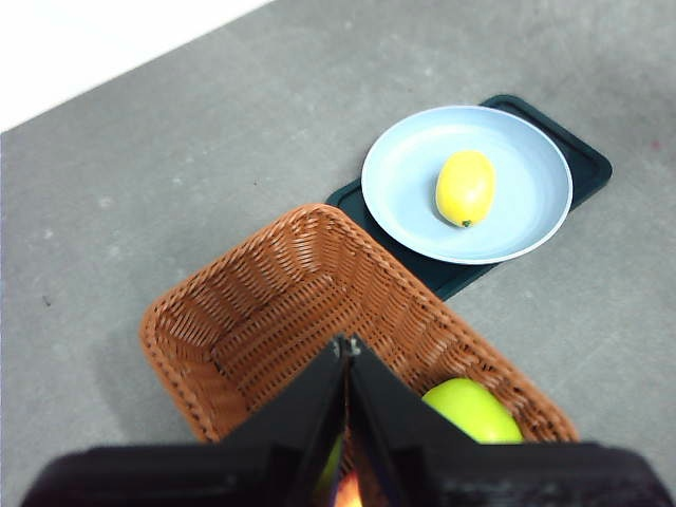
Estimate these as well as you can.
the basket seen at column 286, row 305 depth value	44 centimeters.
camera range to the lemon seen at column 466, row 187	44 centimeters.
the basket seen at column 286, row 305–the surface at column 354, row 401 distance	34 centimeters.
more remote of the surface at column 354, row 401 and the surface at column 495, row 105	The surface at column 495, row 105.
